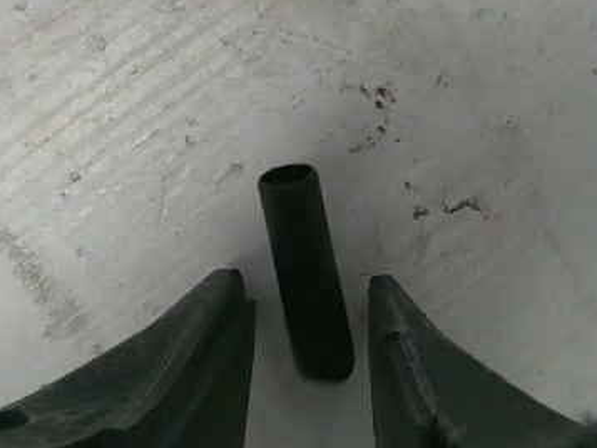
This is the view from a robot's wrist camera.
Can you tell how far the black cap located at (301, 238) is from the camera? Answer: approximately 141 millimeters
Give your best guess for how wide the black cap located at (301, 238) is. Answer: approximately 12 millimeters
